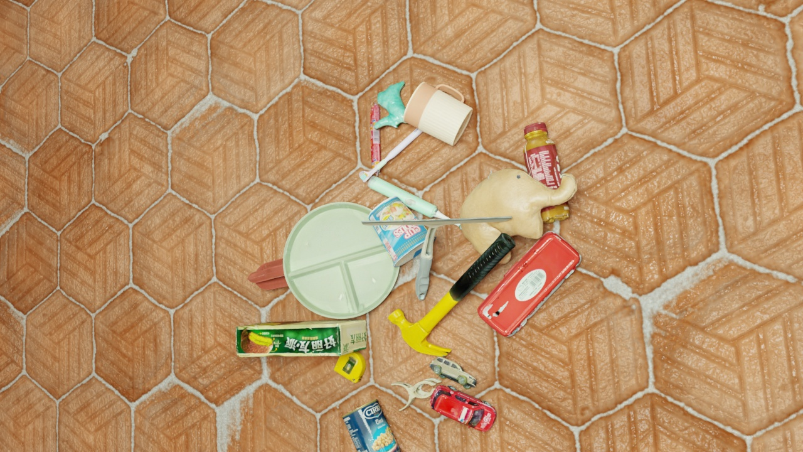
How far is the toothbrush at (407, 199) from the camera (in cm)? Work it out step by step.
Opposite edges: (369, 179), (448, 218)
Actual size across the view ~ 17.0 cm
Apparent size = sqrt((448 - 369)**2 + (218 - 179)**2) = 88 px
Focal length ~ 580 px
Distance = focal length * actual size / apparent size = 580 * 17.0 / 88 = 112.0 cm
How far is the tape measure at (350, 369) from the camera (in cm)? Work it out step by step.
Opposite edges: (338, 357), (364, 373)
Actual size across the view ~ 5.9 cm
Apparent size = sqrt((364 - 338)**2 + (373 - 357)**2) = 31 px
Distance = focal length * actual size / apparent size = 580 * 5.9 / 31 = 110.4 cm
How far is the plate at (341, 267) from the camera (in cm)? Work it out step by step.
Opposite edges: (283, 268), (399, 268)
Actual size across the view ~ 22.8 cm
Apparent size = 399 - 283 = 116 px
Distance = focal length * actual size / apparent size = 580 * 22.8 / 116 = 114.0 cm
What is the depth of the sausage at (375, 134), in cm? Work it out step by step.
Opposite edges: (374, 103), (376, 164)
Actual size across the view ~ 12.4 cm
Apparent size = sqrt((376 - 374)**2 + (164 - 103)**2) = 61 px
Distance = focal length * actual size / apparent size = 580 * 12.4 / 61 = 117.9 cm
